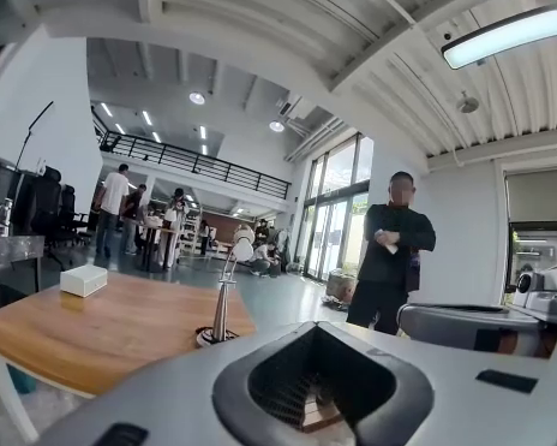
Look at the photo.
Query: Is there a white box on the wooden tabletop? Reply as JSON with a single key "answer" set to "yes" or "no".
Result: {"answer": "yes"}
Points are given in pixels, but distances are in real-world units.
Query: Length of the straight line joining the spot at pixel (316, 73) and the spot at pixel (366, 320)?
Result: About 2.27 m.
Query: depth from camera for the spot at pixel (276, 101)
Result: About 5.85 m.
Query: How far off is the spot at pixel (276, 101) from the desk lamp at (223, 303)?
Result: About 6.95 m.
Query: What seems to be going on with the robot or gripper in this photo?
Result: No clear task is under way; the gripper looks empty while a person stands nearby facing it.
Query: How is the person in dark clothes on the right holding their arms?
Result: Folded across the chest
